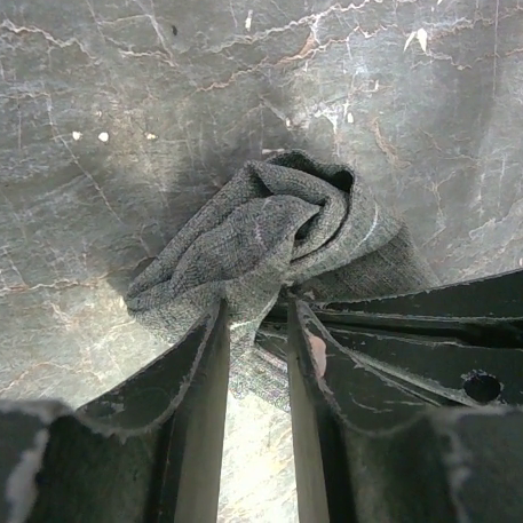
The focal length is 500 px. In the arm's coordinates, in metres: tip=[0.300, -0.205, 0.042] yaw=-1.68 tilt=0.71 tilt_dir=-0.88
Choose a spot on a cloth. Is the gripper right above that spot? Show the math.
Cloth: at (293, 230)
Where the gripper would land: (244, 301)
Gap right in the image ≈ 0.018 m
Gap up in the image ≈ 0.021 m
Image right, in the arm's axes = (cos(yaw), sin(yaw)) = (cos(-1.68), sin(-1.68)) = (-0.109, -0.994)
Image up, in the arm's axes = (-sin(yaw), cos(yaw)) = (0.994, -0.109)
Move = gap right × image right + gap up × image up = 0.018 × (-0.109, -0.994) + 0.021 × (0.994, -0.109) = (0.019, -0.020) m
Goal = tip + move = (0.300, -0.205) + (0.019, -0.020) = (0.319, -0.225) m
Length of the move = √(0.019² + (-0.020)²) = 0.028 m
Lined up (within 0.02 m)? 0.028 ≥ 0.02, so no
